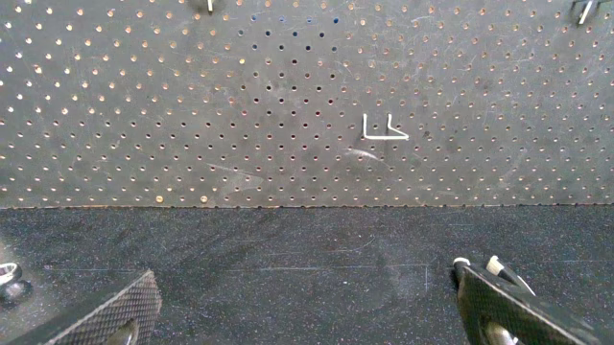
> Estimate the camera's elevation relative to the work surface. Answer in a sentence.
It's 23.4cm up.
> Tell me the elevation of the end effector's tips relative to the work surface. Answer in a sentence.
I'd estimate 15.4cm.
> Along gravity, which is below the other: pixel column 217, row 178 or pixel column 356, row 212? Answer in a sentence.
It's pixel column 356, row 212.
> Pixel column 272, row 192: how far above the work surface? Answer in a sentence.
It's 2.1cm up.
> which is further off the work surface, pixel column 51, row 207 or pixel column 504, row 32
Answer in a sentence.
Pixel column 504, row 32 is higher.
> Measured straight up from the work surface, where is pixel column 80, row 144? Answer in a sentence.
Its height is 8.3cm.
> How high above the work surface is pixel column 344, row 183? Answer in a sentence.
Its height is 3.4cm.
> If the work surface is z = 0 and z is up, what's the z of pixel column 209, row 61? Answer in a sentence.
It's 17.3cm up.
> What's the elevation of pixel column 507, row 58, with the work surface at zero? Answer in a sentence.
Its height is 18.2cm.
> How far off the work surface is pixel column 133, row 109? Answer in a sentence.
Its height is 12.3cm.
